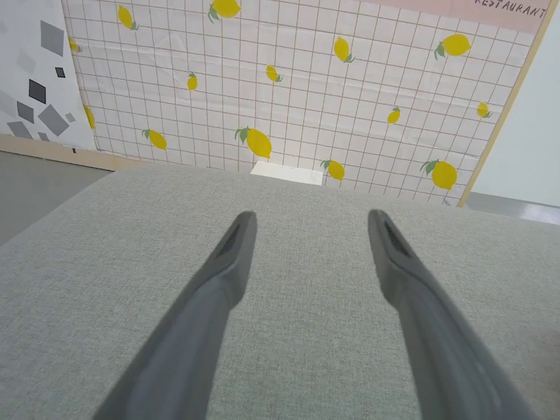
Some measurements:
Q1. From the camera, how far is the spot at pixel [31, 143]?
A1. 104.2 centimetres.

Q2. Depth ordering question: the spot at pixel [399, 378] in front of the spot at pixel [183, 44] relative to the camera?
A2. Yes.

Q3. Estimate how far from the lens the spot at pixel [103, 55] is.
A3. 81.7 centimetres.

